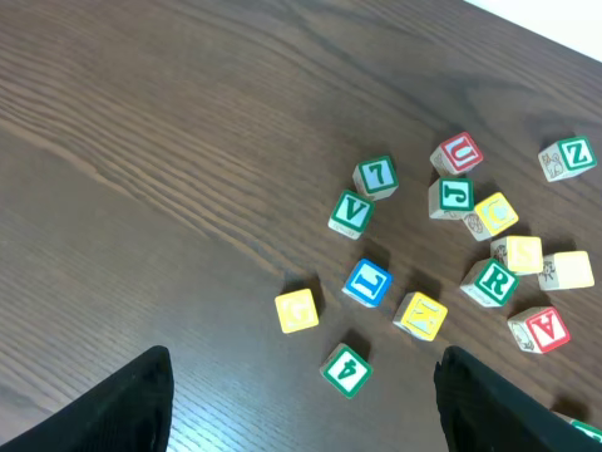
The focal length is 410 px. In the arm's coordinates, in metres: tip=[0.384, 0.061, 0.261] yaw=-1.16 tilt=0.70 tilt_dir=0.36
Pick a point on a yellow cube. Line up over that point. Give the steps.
Yellow cube: at (296, 313)
Where the gripper would land: (285, 339)
Offset right in the image ≈ 0.008 m
Offset up in the image ≈ 0.021 m
Image right, in the arm's axes = (cos(yaw), sin(yaw)) = (cos(-1.16), sin(-1.16)) = (0.399, -0.917)
Image up, in the arm's axes = (-sin(yaw), cos(yaw)) = (0.917, 0.399)
Move = offset right · image right + offset up · image up = 0.008 · (0.399, -0.917) + 0.021 · (0.917, 0.399) = (0.022, 0.001) m
Goal = tip + move = (0.384, 0.061) + (0.022, 0.001) = (0.406, 0.062) m
Distance to move = √(0.022² + 0.001²) = 0.022 m
Lined up already (within 0.02 m)? 0.022 ≥ 0.02, so no
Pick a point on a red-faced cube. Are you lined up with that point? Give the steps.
Red-faced cube: at (455, 157)
Where the gripper would land: (285, 339)
Offset right in the image ≈ 0.148 m
Offset up in the image ≈ 0.157 m
Image right, in the arm's axes = (cos(yaw), sin(yaw)) = (cos(-1.16), sin(-1.16)) = (0.399, -0.917)
Image up, in the arm's axes = (-sin(yaw), cos(yaw)) = (0.917, 0.399)
Move = offset right · image right + offset up · image up = 0.148 · (0.399, -0.917) + 0.157 · (0.917, 0.399) = (0.203, -0.073) m
Goal = tip + move = (0.384, 0.061) + (0.203, -0.073) = (0.587, -0.012) m
Distance to move = √(0.203² + (-0.073)²) = 0.216 m
Lined up (within 0.02 m)? 0.216 ≥ 0.02, so no
